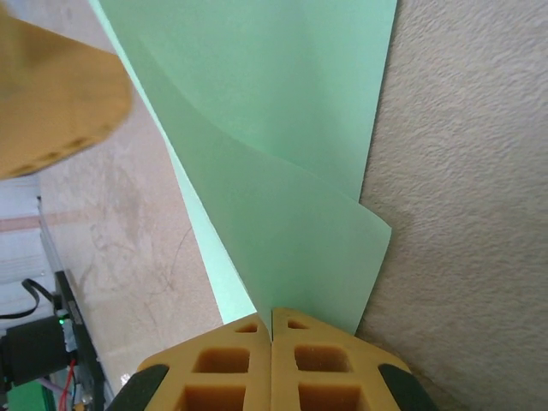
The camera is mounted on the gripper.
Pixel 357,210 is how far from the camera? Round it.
about 3 inches
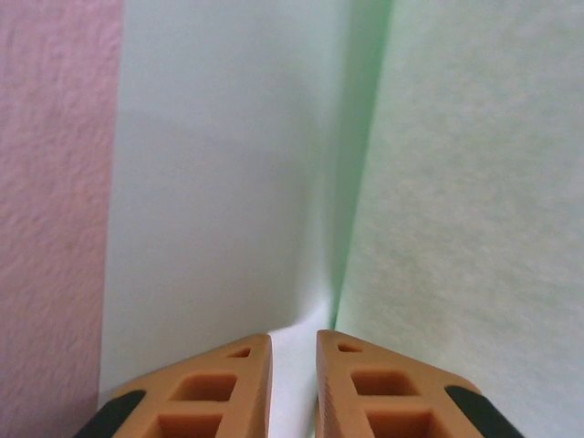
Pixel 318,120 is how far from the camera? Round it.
about 3 inches
